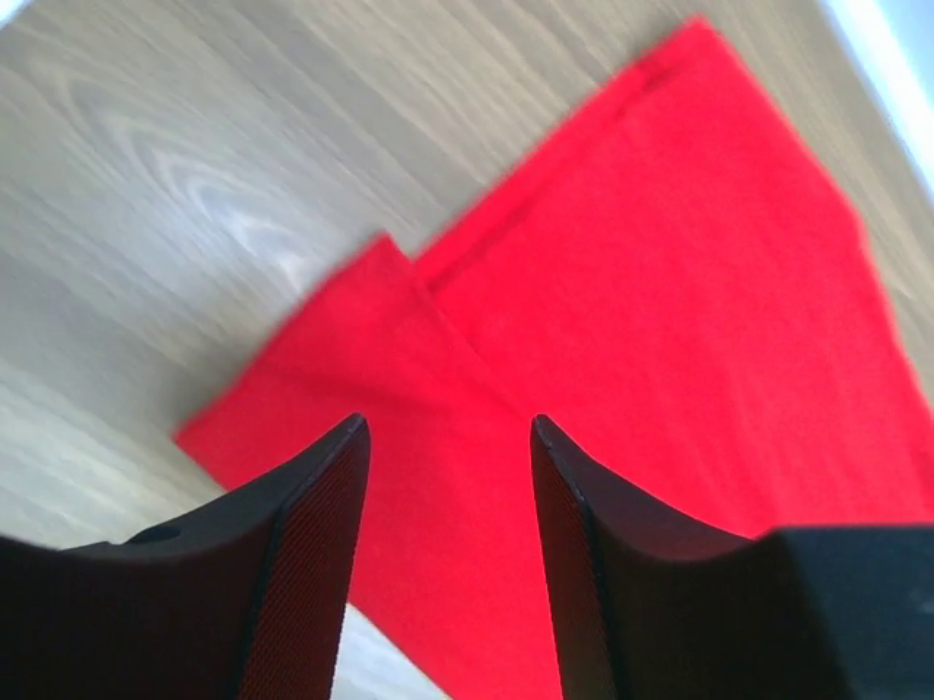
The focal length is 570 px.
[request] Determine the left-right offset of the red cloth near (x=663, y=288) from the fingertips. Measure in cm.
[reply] right by 10.7
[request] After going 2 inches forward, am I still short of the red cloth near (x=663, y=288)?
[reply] Yes.
